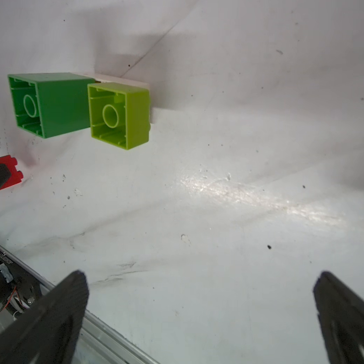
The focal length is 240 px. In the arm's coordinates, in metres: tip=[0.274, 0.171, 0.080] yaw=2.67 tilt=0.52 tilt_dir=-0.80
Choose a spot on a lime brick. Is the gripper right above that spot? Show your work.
Lime brick: pixel (119, 115)
Where the gripper would land: (253, 207)
Offset right in the picture ≈ -0.070 m
Offset up in the picture ≈ 0.056 m
Picture right, in the arm's axes = (cos(yaw), sin(yaw)) = (cos(2.67), sin(2.67)) = (-0.891, 0.454)
Picture up, in the arm's axes = (-sin(yaw), cos(yaw)) = (-0.454, -0.891)
Move = offset right × picture right + offset up × picture up = -0.070 × (-0.891, 0.454) + 0.056 × (-0.454, -0.891) = (0.037, -0.082) m
Target = tip + move = (0.274, 0.171) + (0.037, -0.082) = (0.311, 0.089) m
Distance to move = √(0.037² + (-0.082)²) = 0.090 m
Lined up (within 0.02 m)? 0.090 ≥ 0.02, so no
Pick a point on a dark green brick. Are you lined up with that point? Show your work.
Dark green brick: pixel (53, 105)
Where the gripper would land: (253, 207)
Offset right in the picture ≈ -0.110 m
Offset up in the picture ≈ 0.061 m
Picture right, in the arm's axes = (cos(yaw), sin(yaw)) = (cos(2.67), sin(2.67)) = (-0.891, 0.454)
Picture up, in the arm's axes = (-sin(yaw), cos(yaw)) = (-0.454, -0.891)
Move = offset right × picture right + offset up × picture up = -0.110 × (-0.891, 0.454) + 0.061 × (-0.454, -0.891) = (0.070, -0.104) m
Target = tip + move = (0.274, 0.171) + (0.070, -0.104) = (0.344, 0.067) m
Distance to move = √(0.070² + (-0.104)²) = 0.125 m
Lined up (within 0.02 m)? 0.125 ≥ 0.02, so no
